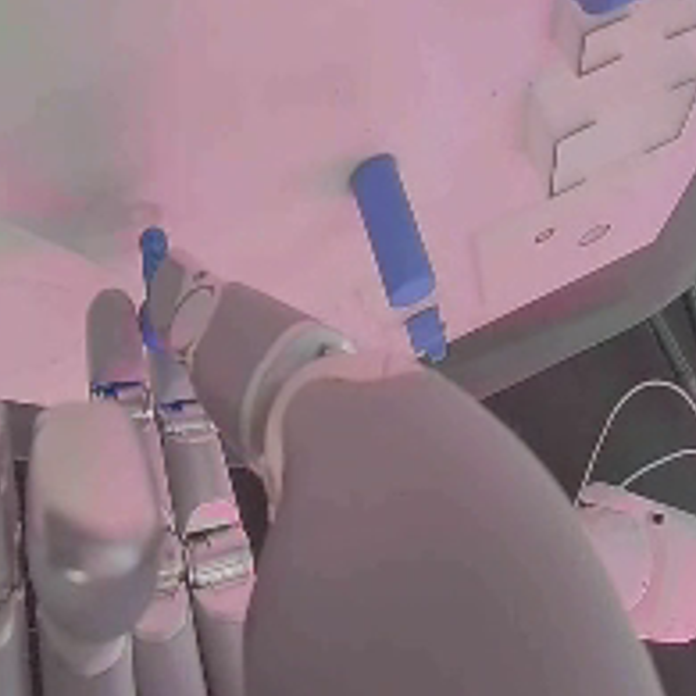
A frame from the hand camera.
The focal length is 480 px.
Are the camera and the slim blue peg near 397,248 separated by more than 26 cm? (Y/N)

N.

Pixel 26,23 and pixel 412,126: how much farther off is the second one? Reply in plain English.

I'd say 8.4 cm.

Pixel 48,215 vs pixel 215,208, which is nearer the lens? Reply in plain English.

The closer one is pixel 48,215.

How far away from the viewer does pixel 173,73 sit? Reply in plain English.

11.0 cm or so.

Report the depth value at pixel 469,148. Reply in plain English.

Maybe 18.6 cm.

